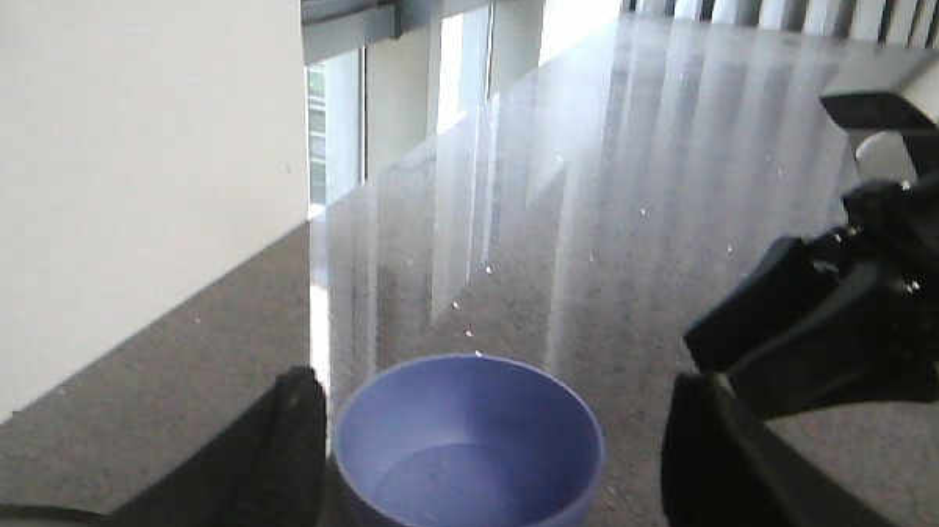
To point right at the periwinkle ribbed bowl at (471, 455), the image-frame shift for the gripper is down.
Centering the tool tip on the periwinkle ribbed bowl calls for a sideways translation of 0.6 inches left.
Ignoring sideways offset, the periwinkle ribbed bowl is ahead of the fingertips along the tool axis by 11.9 inches.
